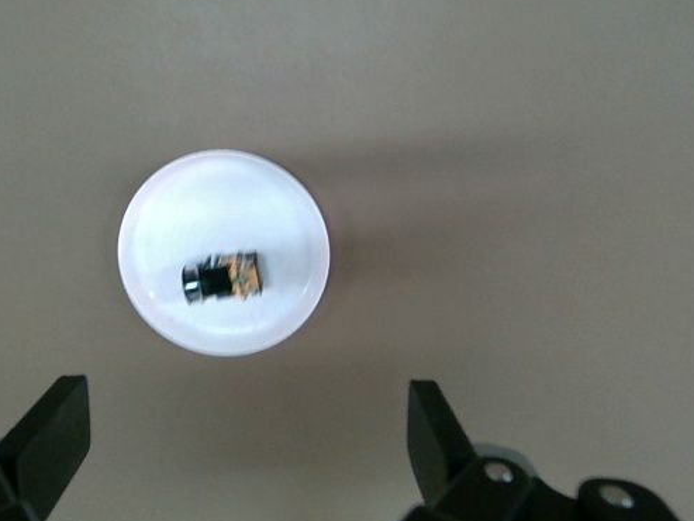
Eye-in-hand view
the move, not forward, that aims the claw at the white plate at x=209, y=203, in cm? Format: JSON Count right and up as positive.
=> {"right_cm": -5.7, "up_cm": 1.5}
How far away along the pointing direction is the white plate from the gripper fingertips, in cm? Format: JSON
=> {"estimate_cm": 32.3}
